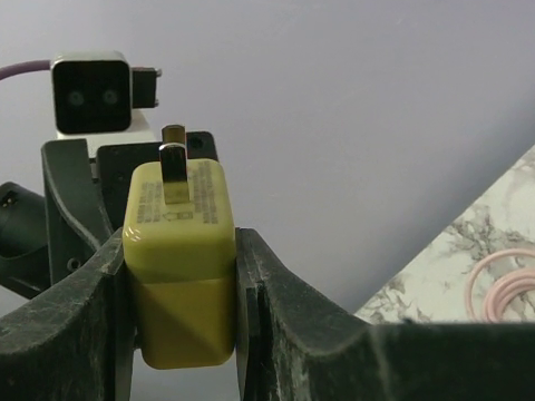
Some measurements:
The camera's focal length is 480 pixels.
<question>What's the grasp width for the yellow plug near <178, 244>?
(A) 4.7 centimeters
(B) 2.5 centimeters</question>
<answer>(B)</answer>
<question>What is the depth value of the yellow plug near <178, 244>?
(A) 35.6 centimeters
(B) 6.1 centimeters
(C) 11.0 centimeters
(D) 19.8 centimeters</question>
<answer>(C)</answer>
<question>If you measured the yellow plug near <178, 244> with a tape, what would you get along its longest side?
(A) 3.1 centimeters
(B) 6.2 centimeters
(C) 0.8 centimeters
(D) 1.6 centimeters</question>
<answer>(B)</answer>
